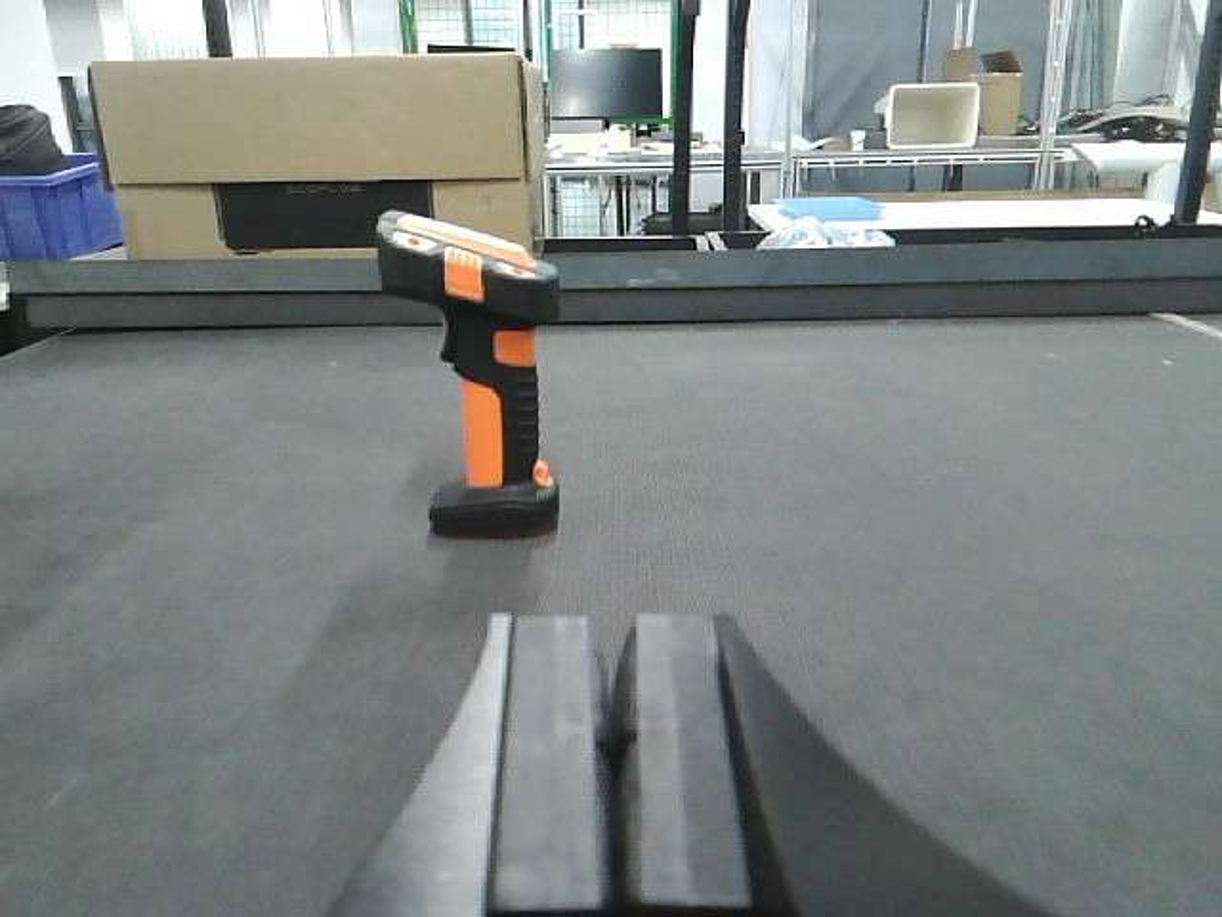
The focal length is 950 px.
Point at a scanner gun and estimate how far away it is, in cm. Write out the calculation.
Pixel: (501, 409)
Opposite edges: (467, 230), (467, 535)
Size in pixels = 535 - 230 = 305 px
Physical size ~ 16.7 cm
Depth = focal length * physical size / size in pixels = 950 * 16.7 / 305 = 52.0 cm
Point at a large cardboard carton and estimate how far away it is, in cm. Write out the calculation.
Pixel: (308, 125)
Opposite edges: (316, 59), (320, 257)
Size in pixels = sqrt((320 - 316)**2 + (257 - 59)**2) = 198 px
Physical size ~ 20.1 cm
Depth = focal length * physical size / size in pixels = 950 * 20.1 / 198 = 96.4 cm
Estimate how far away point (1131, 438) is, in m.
0.671
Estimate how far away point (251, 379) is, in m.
0.879
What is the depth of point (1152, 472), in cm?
61.0
